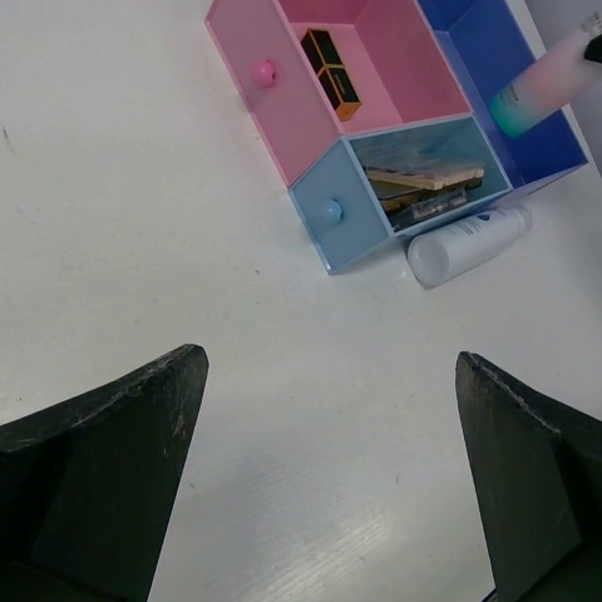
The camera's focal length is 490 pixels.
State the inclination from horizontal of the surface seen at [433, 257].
Around 89 degrees.

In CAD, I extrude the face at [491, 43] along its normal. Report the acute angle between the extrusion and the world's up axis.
Around 88 degrees.

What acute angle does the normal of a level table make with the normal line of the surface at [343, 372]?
Around 0 degrees.

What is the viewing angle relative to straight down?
Around 35 degrees.

